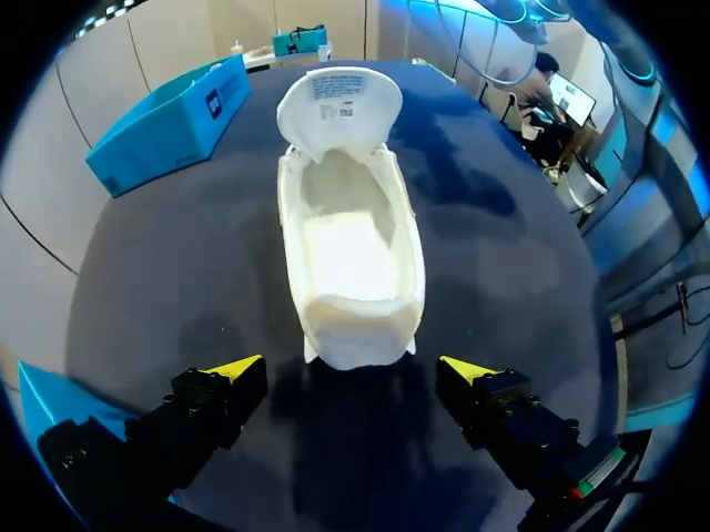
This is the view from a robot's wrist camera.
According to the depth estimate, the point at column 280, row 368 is 187 millimetres from the camera.
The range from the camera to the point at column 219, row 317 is 205 millimetres.
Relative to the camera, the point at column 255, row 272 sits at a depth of 227 millimetres.
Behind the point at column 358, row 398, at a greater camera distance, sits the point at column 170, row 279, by 44 millimetres.
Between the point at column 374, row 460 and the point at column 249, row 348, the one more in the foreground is the point at column 374, row 460.
